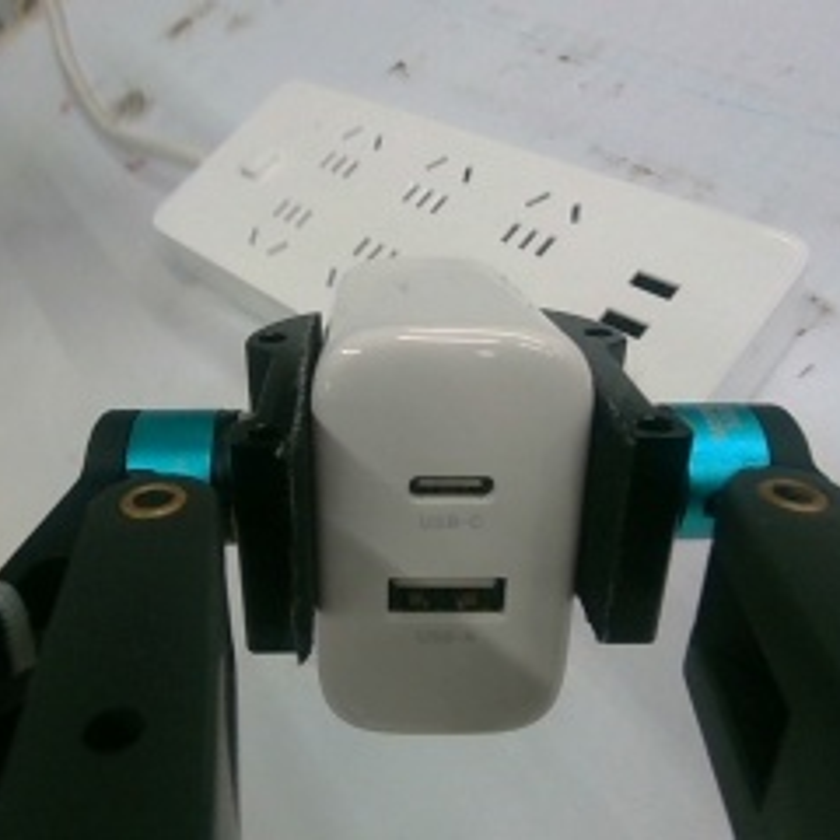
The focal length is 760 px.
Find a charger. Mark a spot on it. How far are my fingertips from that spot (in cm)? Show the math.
Where the fingertips would meet: at (426, 463), depth ≈ 11.2 cm
Charger: at (449, 509), depth ≈ 8.8 cm
Ahead = object depth - fingertip depth = 8.8 - 11.2 = -2.4 cm
Right of the fingertips ≈ 0.1 cm
Down from the fingertips ≈ 0.4 cm
Total distance = √(ahead² + right² + down²) = √((-2.4)² + 0.1² + 0.4²) = 2.4 cm
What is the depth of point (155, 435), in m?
0.088
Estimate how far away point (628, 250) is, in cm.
20.8
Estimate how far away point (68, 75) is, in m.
0.450
